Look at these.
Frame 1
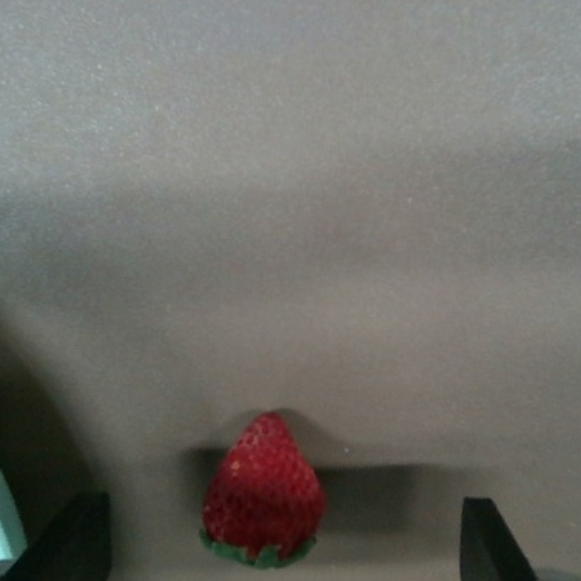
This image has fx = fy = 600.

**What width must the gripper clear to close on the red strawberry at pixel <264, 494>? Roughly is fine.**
~29 mm

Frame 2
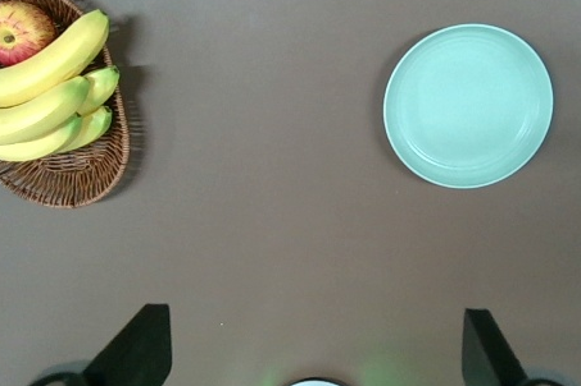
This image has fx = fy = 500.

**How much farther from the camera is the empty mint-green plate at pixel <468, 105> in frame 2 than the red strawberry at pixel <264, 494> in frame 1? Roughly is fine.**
459 mm

